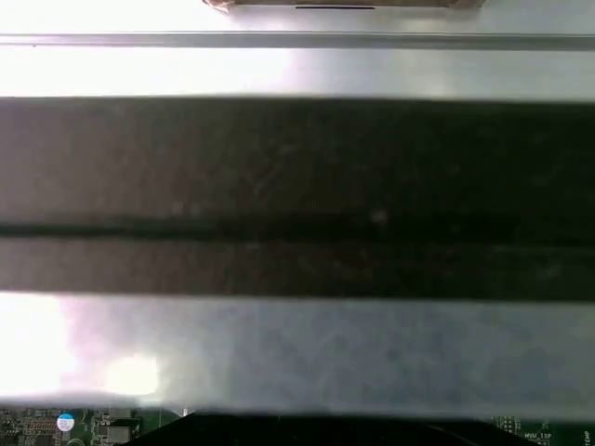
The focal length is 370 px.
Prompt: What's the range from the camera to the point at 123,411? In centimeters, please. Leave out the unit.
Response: 15.8

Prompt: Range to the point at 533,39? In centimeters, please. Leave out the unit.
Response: 20.3

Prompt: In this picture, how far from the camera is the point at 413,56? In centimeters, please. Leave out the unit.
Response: 20.6

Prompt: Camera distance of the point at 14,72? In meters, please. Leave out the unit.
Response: 0.207

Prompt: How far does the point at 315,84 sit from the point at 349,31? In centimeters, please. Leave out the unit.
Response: 3.5

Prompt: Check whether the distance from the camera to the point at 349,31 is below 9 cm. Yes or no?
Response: no

